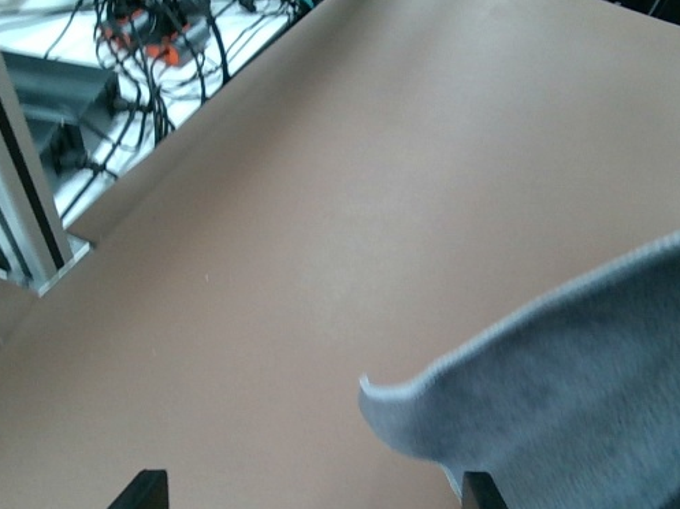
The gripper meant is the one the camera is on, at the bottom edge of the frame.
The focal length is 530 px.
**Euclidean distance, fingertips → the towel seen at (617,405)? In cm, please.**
11.3

